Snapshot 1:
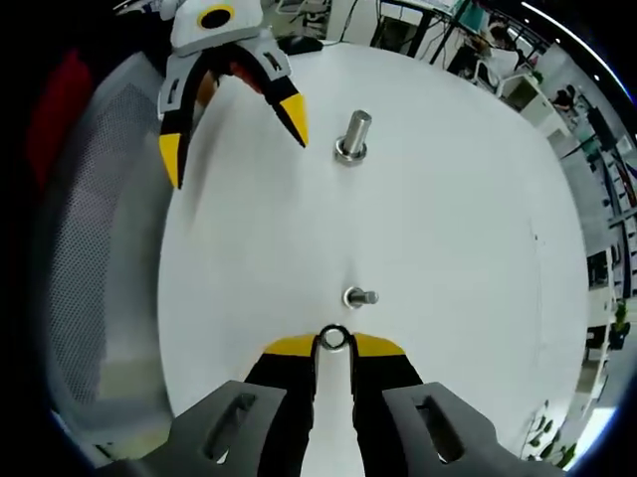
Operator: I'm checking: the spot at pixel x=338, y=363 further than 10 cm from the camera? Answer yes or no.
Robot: yes
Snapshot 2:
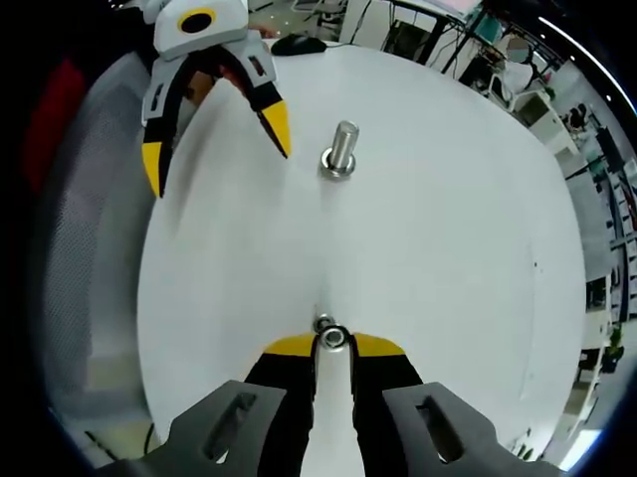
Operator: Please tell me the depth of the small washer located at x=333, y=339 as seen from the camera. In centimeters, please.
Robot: approx. 12.7 cm
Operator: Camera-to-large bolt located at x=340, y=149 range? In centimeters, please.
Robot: approx. 17.7 cm
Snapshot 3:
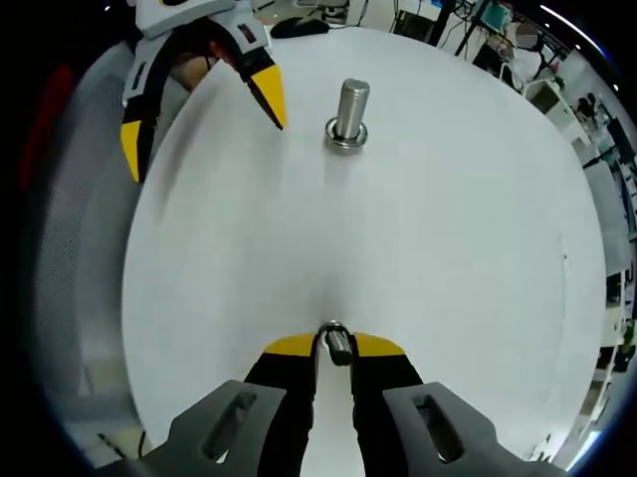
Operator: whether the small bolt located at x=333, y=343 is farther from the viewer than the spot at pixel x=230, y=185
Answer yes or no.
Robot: no
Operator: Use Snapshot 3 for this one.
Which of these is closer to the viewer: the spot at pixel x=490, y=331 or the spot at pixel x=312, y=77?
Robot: the spot at pixel x=490, y=331
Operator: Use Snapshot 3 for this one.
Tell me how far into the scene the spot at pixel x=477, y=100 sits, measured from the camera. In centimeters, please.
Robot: approx. 22.5 cm
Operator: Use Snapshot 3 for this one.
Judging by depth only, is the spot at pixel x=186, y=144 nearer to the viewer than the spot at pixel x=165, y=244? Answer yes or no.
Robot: no
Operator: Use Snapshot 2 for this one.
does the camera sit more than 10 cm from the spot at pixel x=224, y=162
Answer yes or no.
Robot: yes
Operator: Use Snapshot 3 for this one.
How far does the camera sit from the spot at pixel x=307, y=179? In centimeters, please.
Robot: approx. 16.4 cm
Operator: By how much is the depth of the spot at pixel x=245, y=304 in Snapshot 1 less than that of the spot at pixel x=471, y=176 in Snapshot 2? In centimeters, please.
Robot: 7.5 cm
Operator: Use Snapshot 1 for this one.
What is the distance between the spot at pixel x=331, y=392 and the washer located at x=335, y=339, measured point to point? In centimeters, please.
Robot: approx. 9.1 cm
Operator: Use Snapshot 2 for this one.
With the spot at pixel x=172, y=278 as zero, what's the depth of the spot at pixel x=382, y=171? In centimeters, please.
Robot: approx. 5.9 cm
